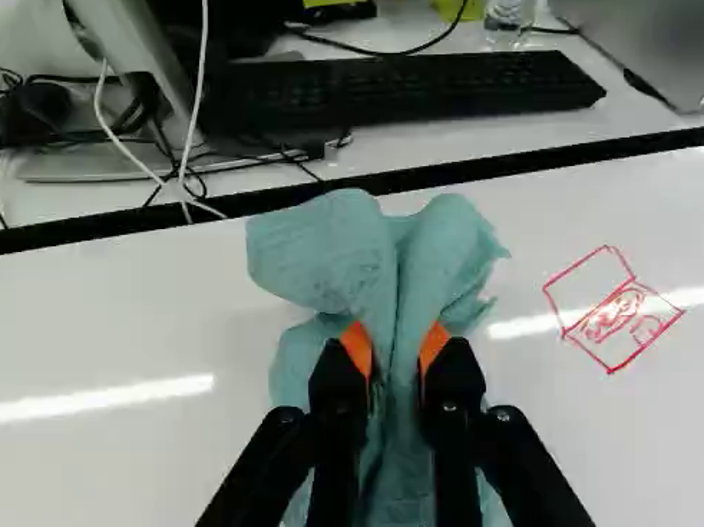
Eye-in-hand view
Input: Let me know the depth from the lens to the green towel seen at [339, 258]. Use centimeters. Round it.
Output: It's 18 centimeters away.
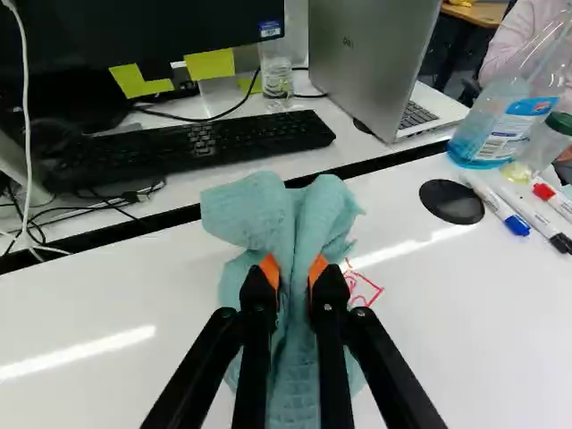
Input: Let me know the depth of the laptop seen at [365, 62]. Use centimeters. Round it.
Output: It's 35 centimeters away.
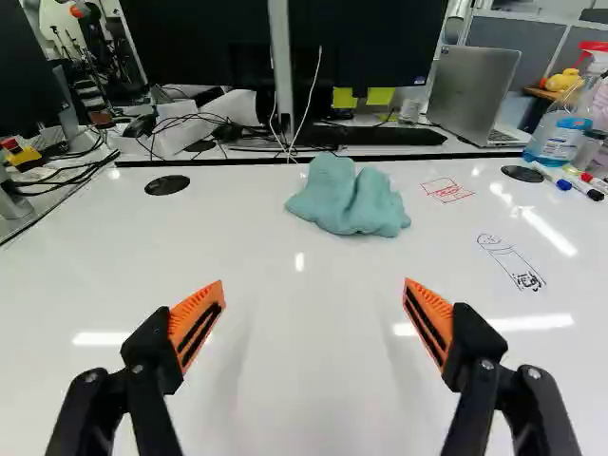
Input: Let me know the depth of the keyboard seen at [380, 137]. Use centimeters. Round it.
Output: It's 65 centimeters away.
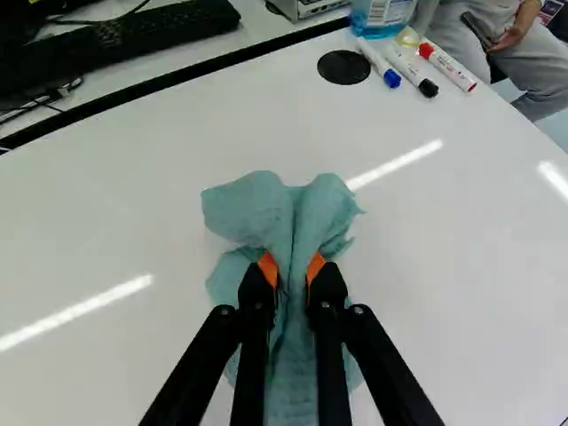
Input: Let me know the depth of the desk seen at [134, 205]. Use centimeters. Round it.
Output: It's 26 centimeters away.
